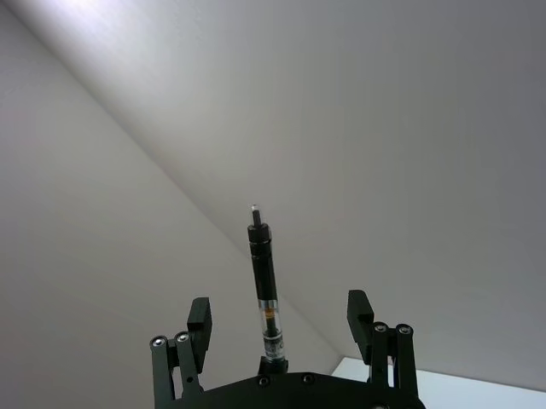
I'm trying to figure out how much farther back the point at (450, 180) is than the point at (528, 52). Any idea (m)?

0.101 m.

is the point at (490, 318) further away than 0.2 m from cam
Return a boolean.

True

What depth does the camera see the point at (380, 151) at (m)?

0.344 m.

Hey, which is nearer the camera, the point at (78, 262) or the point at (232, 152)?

The point at (232, 152).

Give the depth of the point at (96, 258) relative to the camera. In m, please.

0.816 m.

